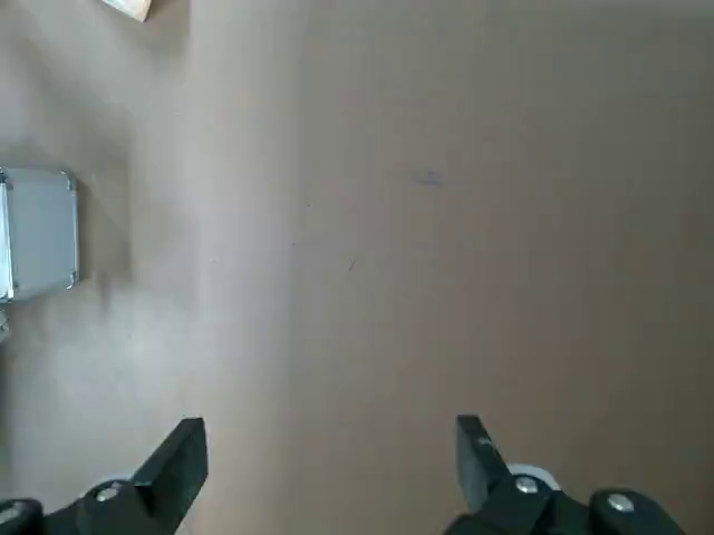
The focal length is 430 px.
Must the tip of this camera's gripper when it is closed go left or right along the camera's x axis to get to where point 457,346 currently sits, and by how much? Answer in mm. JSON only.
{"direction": "right", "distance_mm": 144}

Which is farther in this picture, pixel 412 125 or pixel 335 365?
pixel 335 365

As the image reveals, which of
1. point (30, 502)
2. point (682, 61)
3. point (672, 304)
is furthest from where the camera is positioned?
point (672, 304)

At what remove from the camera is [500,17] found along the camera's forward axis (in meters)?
0.523

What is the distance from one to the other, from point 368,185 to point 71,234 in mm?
412

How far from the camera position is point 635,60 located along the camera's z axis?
1.701ft

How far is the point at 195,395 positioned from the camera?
2.077ft

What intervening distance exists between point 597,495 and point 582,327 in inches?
21.29

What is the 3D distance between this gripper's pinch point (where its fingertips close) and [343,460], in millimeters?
525

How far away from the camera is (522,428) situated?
0.600 m

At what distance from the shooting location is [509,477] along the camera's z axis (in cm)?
10.0

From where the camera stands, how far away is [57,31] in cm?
57.0

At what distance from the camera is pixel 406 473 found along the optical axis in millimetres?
624

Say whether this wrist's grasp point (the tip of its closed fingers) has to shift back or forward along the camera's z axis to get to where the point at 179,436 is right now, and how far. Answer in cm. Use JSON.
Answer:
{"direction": "back", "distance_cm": 3.3}

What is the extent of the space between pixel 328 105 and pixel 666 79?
0.414 meters

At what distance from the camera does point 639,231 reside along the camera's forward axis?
0.548m

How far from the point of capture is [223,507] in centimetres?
65.7

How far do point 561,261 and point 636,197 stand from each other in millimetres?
119

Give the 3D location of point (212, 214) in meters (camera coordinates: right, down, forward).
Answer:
(-0.199, -0.075, 0.590)

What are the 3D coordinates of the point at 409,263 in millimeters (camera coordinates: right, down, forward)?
(69, -8, 578)

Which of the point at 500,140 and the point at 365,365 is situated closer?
the point at 500,140

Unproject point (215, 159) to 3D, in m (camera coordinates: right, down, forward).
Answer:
(-0.191, -0.147, 0.578)

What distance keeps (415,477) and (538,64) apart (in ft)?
1.906

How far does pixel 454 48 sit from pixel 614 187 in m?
0.267

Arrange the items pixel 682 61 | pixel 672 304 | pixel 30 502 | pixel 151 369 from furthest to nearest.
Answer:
pixel 151 369, pixel 672 304, pixel 682 61, pixel 30 502

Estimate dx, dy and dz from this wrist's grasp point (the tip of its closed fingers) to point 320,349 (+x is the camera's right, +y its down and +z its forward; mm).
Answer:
(-44, 58, 451)
